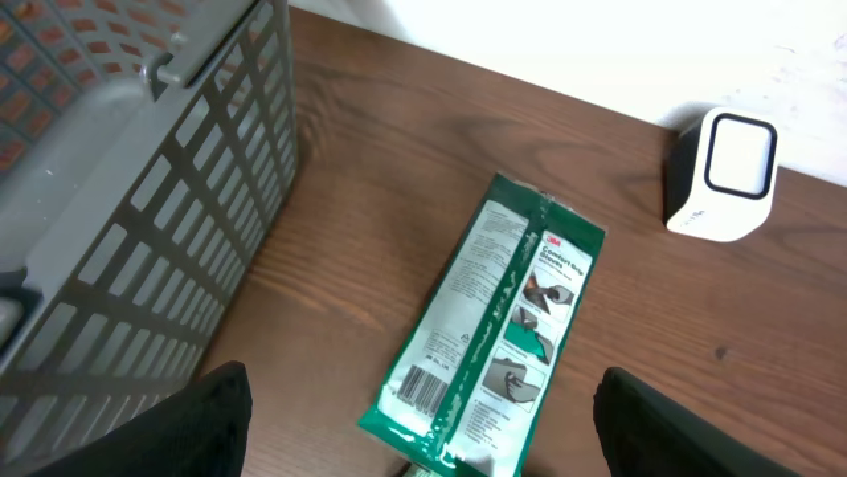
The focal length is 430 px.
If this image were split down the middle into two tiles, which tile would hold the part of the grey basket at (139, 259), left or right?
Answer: Left.
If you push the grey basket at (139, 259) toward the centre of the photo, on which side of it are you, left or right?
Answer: Left.
